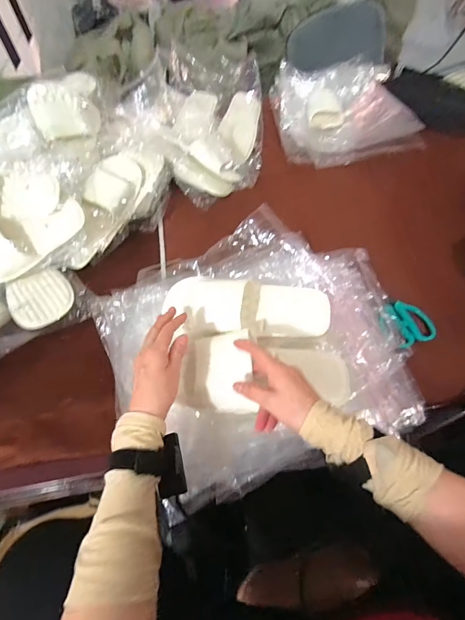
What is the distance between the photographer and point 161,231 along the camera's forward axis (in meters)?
0.721

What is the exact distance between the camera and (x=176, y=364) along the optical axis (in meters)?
0.418

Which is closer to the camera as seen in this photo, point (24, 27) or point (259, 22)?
point (24, 27)

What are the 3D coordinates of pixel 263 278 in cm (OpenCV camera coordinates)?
(5.5, -5.7, 59.1)

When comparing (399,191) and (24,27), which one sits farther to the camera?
(24,27)

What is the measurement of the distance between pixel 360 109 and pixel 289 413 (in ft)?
2.906

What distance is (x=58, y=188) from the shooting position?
0.602m

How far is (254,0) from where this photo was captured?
179.4 cm

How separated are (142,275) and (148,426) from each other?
0.354 meters

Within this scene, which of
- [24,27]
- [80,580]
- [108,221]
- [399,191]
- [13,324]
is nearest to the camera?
[80,580]

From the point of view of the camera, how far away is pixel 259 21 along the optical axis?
1.860m

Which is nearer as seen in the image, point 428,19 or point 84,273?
point 84,273

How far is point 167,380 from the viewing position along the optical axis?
0.402 metres

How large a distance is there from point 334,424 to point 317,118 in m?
0.883

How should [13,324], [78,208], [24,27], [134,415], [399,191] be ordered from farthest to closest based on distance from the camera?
1. [24,27]
2. [399,191]
3. [78,208]
4. [13,324]
5. [134,415]

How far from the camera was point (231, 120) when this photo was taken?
2.800 ft

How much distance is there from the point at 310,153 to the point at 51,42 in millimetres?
1926

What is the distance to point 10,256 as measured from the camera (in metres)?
0.576

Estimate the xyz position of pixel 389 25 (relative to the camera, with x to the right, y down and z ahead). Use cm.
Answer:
(101.1, -183.7, 212.8)

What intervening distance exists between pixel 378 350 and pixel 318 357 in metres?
0.102

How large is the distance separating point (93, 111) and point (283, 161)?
1.501 ft

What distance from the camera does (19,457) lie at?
469mm

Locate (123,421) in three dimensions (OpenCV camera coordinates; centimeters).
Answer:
(-12.3, 12.6, 37.2)
